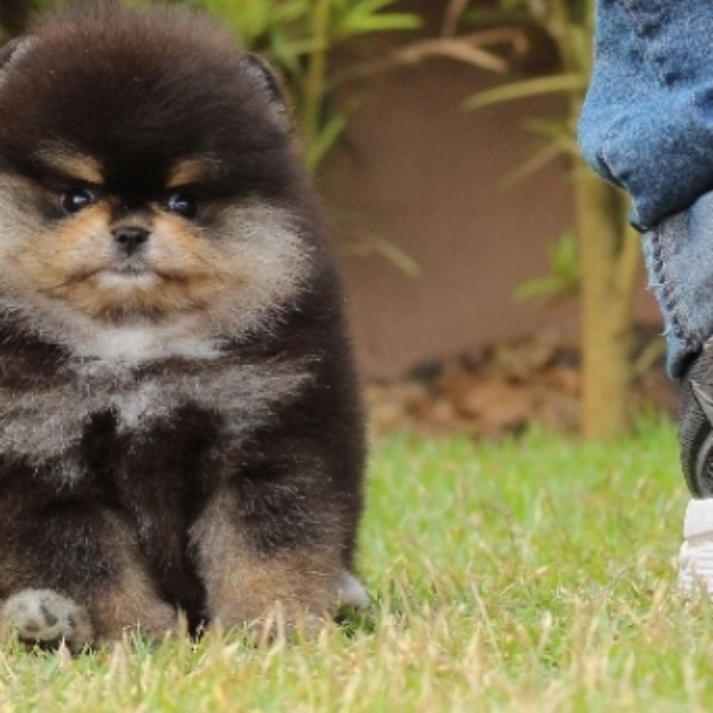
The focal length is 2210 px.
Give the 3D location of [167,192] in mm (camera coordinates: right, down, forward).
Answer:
(-199, -173, 2326)

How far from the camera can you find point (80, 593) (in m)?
2.24

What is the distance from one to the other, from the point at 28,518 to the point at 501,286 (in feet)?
10.4

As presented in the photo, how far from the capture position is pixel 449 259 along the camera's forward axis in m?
5.27

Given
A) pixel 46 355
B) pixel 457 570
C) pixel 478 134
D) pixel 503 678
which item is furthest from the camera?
pixel 478 134

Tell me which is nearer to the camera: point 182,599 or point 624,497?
point 182,599

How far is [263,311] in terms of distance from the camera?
7.57 ft

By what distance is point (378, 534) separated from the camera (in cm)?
325

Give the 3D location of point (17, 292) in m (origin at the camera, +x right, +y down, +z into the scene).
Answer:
(-0.36, -0.07, 2.30)

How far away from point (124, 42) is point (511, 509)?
4.26ft

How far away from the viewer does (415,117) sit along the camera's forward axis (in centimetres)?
526

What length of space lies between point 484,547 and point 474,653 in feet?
3.51

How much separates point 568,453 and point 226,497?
2193 mm

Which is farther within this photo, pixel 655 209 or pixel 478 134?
pixel 478 134

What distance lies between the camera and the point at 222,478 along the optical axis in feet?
7.48

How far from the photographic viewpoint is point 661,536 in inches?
118

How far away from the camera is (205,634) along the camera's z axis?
7.24 feet

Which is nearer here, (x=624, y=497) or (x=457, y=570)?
(x=457, y=570)

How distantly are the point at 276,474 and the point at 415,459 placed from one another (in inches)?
83.3

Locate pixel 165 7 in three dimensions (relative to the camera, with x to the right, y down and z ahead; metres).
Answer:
(-0.23, -0.42, 2.62)

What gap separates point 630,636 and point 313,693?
0.35 m

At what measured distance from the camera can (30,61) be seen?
2.38 metres

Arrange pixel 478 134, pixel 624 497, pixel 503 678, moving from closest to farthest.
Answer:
1. pixel 503 678
2. pixel 624 497
3. pixel 478 134
